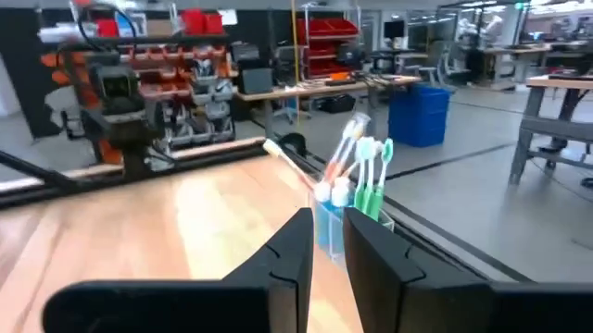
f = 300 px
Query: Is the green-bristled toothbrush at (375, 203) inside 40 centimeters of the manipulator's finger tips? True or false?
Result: True.
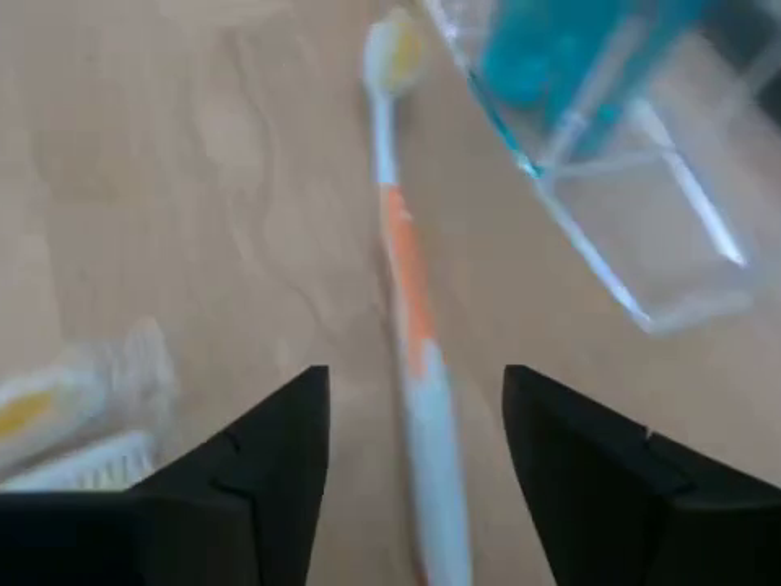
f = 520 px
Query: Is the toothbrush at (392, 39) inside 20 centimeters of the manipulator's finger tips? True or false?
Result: True.
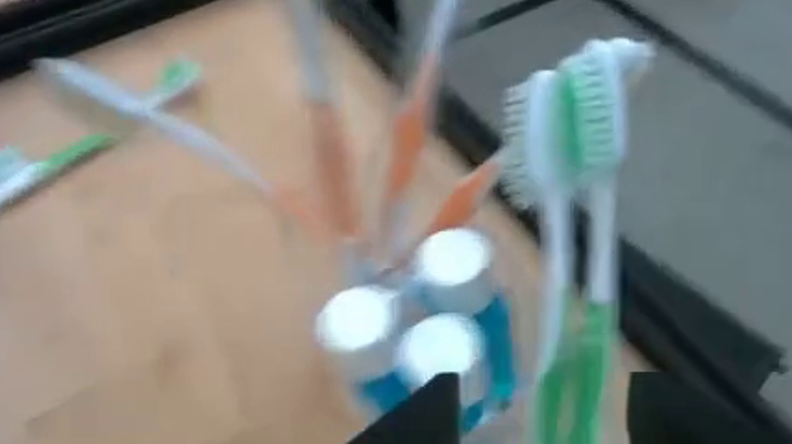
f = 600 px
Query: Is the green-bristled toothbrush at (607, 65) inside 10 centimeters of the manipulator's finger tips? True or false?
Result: True.
